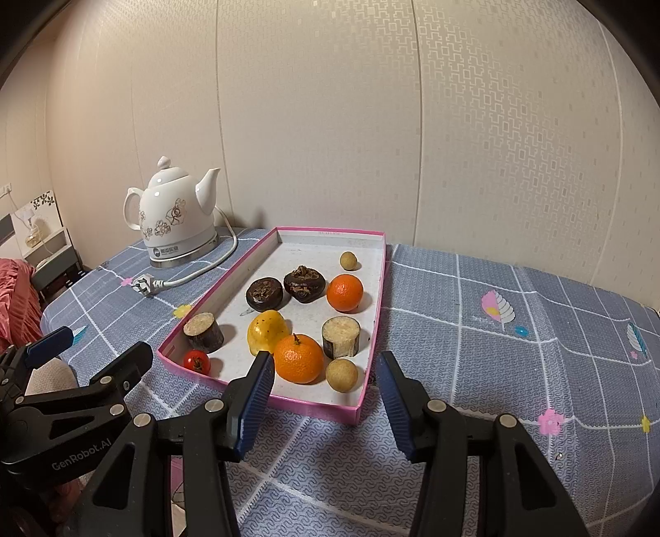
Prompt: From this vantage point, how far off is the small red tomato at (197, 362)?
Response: The depth is 19.2 cm.

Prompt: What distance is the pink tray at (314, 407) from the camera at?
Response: It's roughly 15.8 cm from the lens.

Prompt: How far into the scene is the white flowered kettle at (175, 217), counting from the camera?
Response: 36.2 cm or so.

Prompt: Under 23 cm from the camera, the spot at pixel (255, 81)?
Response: No.

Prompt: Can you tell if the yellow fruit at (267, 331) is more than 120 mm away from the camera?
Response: Yes.

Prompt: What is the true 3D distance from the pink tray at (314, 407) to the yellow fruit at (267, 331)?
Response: Looks like 8.8 cm.

